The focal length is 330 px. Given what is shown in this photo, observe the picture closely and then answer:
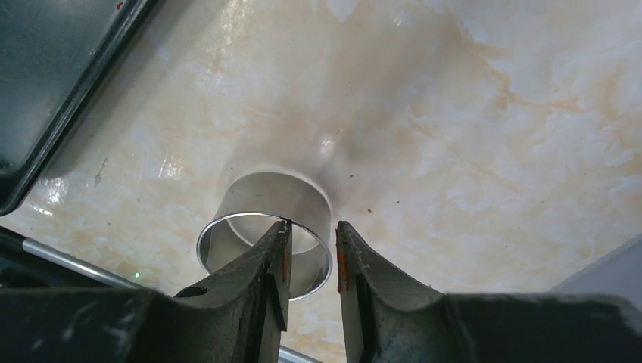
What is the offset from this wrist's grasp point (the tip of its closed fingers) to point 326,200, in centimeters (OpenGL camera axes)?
(0.7, 1.0, -4.3)

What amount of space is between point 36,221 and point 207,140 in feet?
0.501

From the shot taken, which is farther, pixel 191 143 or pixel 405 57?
pixel 191 143

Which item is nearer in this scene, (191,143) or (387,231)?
(191,143)

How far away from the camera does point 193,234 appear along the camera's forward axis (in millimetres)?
217

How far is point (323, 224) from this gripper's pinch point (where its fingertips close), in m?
0.027

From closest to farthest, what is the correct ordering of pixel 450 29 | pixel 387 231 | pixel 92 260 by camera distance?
1. pixel 450 29
2. pixel 387 231
3. pixel 92 260

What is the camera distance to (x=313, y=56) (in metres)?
0.149

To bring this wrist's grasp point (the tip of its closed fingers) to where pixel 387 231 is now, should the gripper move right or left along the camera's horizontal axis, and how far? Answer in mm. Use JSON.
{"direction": "right", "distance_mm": 44}

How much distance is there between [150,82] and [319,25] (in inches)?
3.50

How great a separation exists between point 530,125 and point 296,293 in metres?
0.152

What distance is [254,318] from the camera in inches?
2.78

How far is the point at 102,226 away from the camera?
0.221m

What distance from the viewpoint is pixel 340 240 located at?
131 mm

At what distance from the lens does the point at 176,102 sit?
167 millimetres

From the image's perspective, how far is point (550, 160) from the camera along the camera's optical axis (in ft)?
0.544

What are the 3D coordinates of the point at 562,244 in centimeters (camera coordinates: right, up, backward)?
(14.4, -3.7, -19.4)

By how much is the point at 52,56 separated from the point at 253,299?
0.171 metres

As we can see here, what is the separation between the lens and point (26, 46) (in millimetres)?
158

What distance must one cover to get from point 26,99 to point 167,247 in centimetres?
11.6

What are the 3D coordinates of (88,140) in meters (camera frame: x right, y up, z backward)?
(-0.133, 0.025, -0.185)

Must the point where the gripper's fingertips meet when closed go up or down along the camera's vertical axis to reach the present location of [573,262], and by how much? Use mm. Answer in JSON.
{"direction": "down", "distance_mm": 29}

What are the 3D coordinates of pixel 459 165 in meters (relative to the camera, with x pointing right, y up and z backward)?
(0.073, 0.010, -0.172)

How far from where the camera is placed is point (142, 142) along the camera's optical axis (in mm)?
182

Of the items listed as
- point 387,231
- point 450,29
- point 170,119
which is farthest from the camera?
point 387,231

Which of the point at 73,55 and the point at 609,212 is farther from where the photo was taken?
the point at 609,212

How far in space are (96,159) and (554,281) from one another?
296mm
